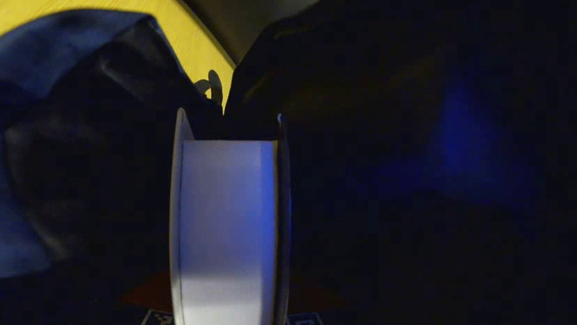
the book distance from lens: 2 inches
